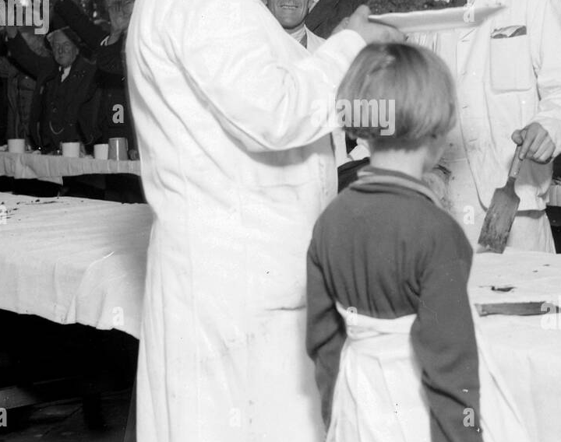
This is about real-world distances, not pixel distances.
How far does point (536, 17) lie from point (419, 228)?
1735 mm

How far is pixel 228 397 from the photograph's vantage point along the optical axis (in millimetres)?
2249

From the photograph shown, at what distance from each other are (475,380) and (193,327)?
0.69 metres

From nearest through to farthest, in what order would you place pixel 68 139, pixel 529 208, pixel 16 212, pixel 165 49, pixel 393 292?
pixel 393 292 < pixel 165 49 < pixel 529 208 < pixel 16 212 < pixel 68 139

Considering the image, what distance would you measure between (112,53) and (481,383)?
6261 mm

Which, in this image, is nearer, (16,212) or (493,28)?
(493,28)

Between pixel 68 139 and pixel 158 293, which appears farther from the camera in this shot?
pixel 68 139

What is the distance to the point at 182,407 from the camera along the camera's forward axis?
7.37 feet

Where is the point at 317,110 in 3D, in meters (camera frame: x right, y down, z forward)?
(0.07, -0.21, 2.08)

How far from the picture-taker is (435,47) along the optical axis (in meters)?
3.46

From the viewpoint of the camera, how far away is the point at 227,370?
7.36 ft

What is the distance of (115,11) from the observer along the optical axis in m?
7.79

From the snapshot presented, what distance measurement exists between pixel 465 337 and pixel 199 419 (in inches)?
28.4

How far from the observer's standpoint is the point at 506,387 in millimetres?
1832

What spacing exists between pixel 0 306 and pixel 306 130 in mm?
1676

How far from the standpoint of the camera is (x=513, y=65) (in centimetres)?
332

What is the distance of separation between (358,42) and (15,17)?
823 cm

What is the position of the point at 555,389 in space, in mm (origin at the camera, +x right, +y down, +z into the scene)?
(468, 288, 1877)

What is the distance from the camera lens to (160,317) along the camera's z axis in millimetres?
2272

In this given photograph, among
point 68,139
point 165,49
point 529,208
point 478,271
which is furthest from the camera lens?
point 68,139

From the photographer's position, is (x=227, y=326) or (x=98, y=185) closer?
(x=227, y=326)

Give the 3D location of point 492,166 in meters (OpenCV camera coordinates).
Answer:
(0.65, -0.17, 3.35)

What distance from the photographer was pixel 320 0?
6499mm
